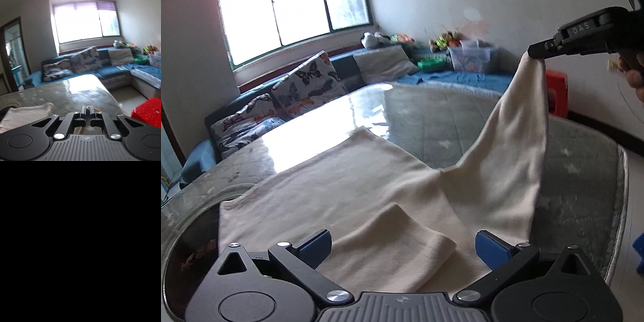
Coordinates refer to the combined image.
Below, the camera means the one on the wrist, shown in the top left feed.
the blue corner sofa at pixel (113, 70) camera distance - 166.4 centimeters
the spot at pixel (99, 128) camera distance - 24.8 centimeters
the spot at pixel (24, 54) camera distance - 202.2 centimeters
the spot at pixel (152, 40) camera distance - 150.6 centimeters
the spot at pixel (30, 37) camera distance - 191.1 centimeters
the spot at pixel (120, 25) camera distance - 257.6 centimeters
